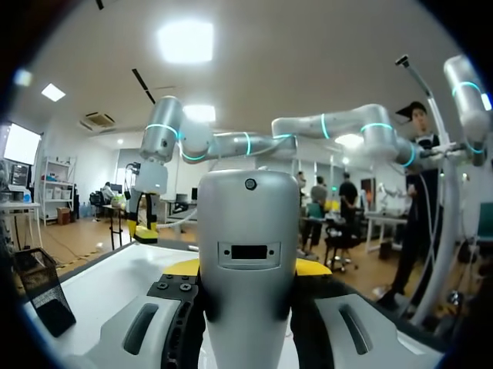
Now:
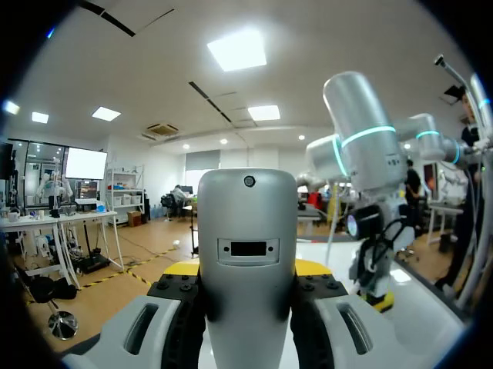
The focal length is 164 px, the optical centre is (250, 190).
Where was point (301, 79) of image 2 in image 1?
[244, 81]
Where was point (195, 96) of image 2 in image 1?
[136, 86]
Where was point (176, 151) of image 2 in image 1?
[111, 146]
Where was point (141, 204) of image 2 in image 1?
[70, 200]
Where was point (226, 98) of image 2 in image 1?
[164, 92]
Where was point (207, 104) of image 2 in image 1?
[145, 97]
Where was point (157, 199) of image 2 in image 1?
[86, 196]
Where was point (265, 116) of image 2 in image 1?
[200, 116]
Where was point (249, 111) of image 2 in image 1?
[185, 110]
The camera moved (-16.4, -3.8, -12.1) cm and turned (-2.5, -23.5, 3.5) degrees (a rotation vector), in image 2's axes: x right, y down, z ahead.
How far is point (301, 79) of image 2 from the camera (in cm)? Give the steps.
In image 1: (244, 81)
Lens distortion: too large to triangulate
Estimated depth: about 196.5 cm
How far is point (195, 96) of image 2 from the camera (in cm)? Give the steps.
In image 1: (136, 86)
Lens distortion: too large to triangulate
Estimated depth: about 239.2 cm
